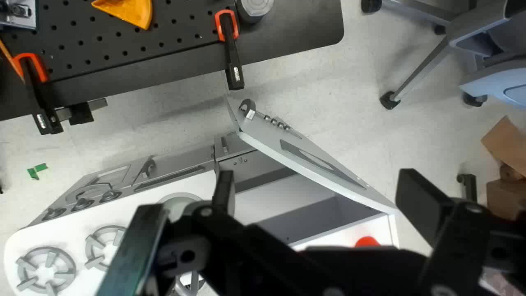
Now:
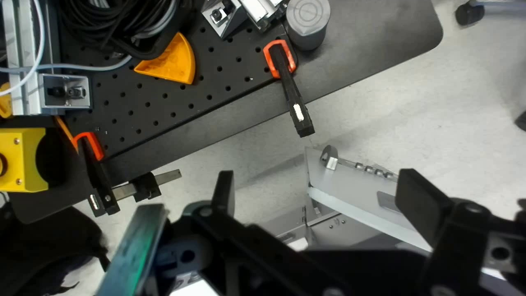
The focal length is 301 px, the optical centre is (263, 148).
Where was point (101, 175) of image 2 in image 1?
[46, 97]
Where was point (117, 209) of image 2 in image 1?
[61, 130]
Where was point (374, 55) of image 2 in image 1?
[296, 39]
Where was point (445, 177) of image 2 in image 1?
[326, 134]
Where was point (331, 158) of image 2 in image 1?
[250, 111]
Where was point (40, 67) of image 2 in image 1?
out of view
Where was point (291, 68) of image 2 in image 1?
[235, 36]
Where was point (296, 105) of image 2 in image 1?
[235, 68]
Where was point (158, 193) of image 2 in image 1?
[91, 119]
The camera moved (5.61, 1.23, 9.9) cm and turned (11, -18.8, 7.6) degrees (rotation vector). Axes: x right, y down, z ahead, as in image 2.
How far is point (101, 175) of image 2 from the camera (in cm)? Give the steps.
In image 1: (46, 97)
Lens distortion: small
Corrected for the turn = (46, 97) rotated by (-11, 18.8, -7.6) degrees = (171, 177)
Parallax in x = 171 - 101 = 70 px
Pixels from centre = 171 - 263 = -92 px
Depth = (focal length × move right - pixels from centre × move ahead) / parallax = (301 × 5.61 - (-92) × 9.9) / 70 = (1688.61 - (-910.8)) / 70 = 2599.41 / 70 = 37.1 cm
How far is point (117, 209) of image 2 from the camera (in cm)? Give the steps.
In image 1: (61, 130)
Lens distortion: small
Corrected for the turn = (61, 130) rotated by (-11, 18.8, -7.6) degrees = (183, 204)
Parallax in x = 183 - 117 = 66 px
Pixels from centre = 183 - 263 = -80 px
Depth = (focal length × move right - pixels from centre × move ahead) / parallax = (301 × 5.61 - (-80) × 9.9) / 66 = (1688.61 - (-792)) / 66 = 2480.61 / 66 = 37.6 cm
